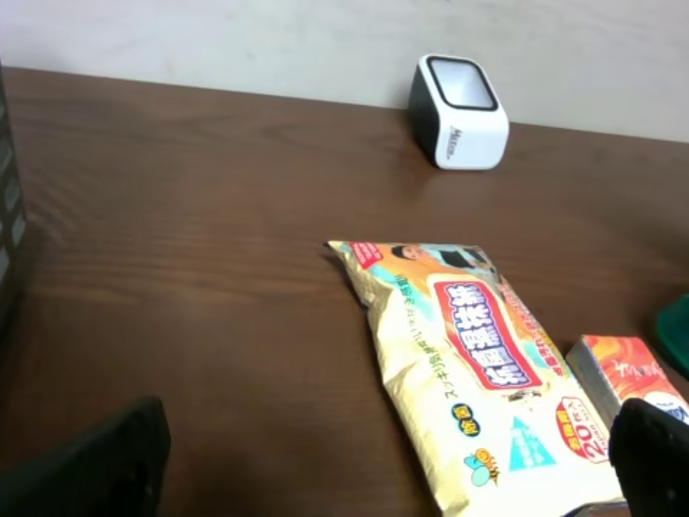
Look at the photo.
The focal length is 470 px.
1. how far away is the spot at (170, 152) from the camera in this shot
0.437 m
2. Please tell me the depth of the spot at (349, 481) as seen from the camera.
0.236 m
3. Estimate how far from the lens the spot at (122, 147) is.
0.432 m
